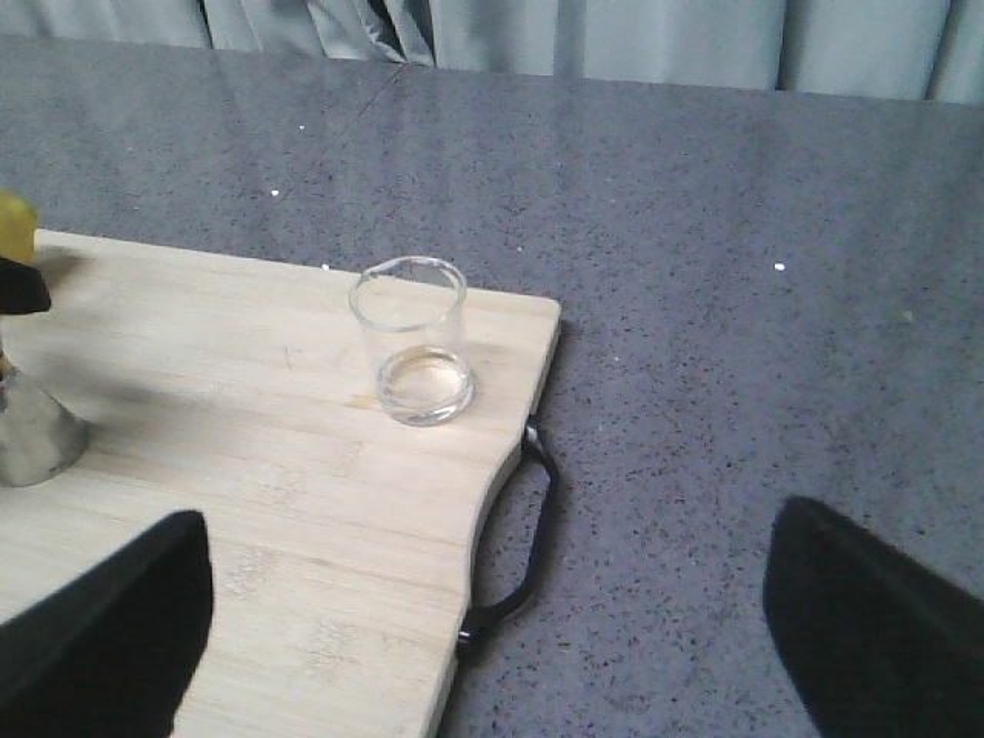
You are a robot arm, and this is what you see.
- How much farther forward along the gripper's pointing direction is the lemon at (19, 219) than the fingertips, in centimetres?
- It's 30.5 cm.
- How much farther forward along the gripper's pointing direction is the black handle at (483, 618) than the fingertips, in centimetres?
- It's 12.2 cm.
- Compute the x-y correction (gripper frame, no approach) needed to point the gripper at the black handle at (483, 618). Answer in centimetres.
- Shift 0.4 cm left and 11.3 cm down.
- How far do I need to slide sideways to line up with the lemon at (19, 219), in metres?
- 0.249 m left, approximately.
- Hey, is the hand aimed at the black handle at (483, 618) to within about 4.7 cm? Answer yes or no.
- No.
